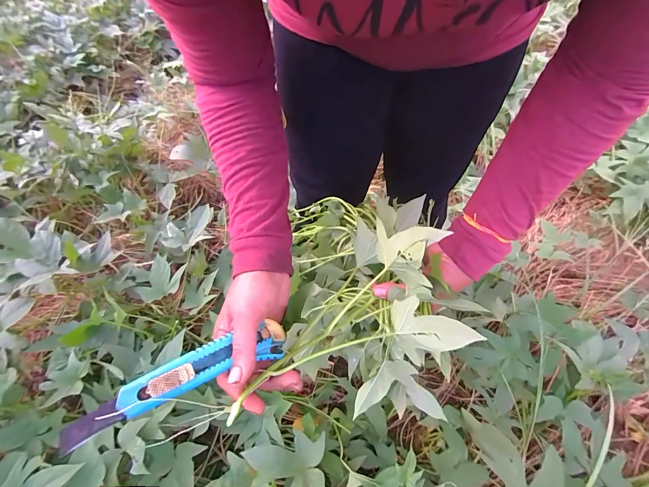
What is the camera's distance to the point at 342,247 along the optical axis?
490 mm

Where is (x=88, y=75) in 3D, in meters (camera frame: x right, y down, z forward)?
(-1.156, -0.827, 1.512)

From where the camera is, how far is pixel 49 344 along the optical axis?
1.837ft

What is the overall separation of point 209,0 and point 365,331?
416 mm

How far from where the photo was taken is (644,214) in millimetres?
817

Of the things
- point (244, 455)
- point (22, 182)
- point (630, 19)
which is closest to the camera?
point (630, 19)

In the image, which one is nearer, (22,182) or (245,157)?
(245,157)

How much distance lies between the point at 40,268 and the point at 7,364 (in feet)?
0.619

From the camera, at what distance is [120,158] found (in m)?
0.897

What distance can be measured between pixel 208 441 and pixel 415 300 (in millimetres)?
461

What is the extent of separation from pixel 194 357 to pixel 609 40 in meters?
0.423

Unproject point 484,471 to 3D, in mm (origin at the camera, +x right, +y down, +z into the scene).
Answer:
(293, 417, 564)

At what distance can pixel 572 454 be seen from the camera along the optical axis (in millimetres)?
523

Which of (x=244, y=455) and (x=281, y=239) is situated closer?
(x=281, y=239)

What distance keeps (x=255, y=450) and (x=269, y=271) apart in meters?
0.382

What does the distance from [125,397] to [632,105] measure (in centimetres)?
48.3

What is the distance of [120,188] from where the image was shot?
996 millimetres

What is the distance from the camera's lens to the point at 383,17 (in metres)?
0.241

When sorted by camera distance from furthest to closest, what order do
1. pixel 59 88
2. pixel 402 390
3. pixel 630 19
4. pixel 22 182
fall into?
pixel 59 88 > pixel 22 182 > pixel 402 390 > pixel 630 19

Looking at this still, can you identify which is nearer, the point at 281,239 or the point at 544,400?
the point at 281,239

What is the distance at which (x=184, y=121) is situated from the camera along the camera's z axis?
1036mm

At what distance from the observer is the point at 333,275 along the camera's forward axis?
49.0 centimetres

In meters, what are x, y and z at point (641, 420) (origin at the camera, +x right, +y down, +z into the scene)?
(0.686, 0.382, 0.667)
